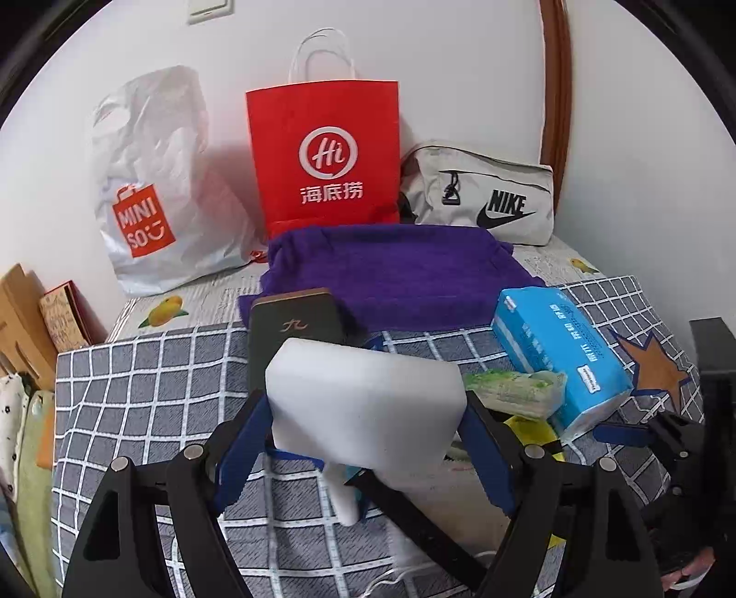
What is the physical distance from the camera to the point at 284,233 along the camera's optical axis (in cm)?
40.8

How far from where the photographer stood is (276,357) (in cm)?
11.5

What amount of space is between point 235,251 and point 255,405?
352 mm

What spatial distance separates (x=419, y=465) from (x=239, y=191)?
0.53 meters

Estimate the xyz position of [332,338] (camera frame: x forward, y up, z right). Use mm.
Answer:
(211, -14, -23)

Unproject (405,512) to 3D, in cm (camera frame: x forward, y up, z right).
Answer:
(14.4, -12.0, 2.6)

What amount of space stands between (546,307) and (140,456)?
1.359ft

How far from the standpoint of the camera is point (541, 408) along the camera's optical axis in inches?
6.00

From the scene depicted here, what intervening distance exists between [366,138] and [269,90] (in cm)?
16.5

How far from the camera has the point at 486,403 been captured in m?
0.18

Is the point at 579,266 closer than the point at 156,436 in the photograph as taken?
No

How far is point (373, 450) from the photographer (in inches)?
4.30

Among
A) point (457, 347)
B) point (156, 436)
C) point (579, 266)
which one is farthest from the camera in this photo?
point (579, 266)

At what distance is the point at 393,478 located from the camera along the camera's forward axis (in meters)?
0.16

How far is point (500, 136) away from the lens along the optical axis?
51.9 centimetres

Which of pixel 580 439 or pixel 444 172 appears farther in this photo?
pixel 444 172

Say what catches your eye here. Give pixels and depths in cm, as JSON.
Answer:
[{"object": "white foam block", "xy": [368, 396], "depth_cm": 10.4}, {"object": "plush purple towel", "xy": [396, 272], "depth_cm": 38.5}, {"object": "dark case", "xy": [294, 323], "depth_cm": 22.0}, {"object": "checked bed cover", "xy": [139, 381], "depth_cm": 23.1}]

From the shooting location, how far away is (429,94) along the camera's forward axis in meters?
0.43
